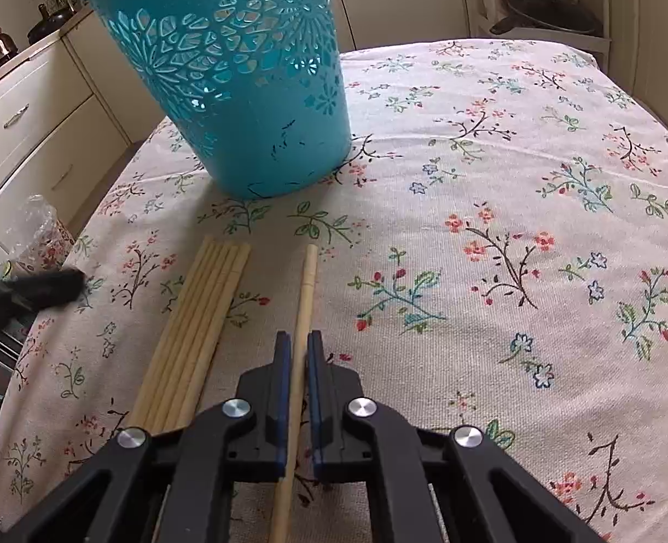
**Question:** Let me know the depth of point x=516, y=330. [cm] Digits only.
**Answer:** 11.5

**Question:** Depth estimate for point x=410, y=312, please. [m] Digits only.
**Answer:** 0.132

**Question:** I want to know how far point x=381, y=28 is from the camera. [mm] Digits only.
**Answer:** 829

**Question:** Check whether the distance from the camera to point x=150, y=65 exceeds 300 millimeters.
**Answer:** no

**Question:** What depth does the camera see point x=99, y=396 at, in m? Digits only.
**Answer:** 0.134

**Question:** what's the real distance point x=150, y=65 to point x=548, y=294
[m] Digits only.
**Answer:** 0.208

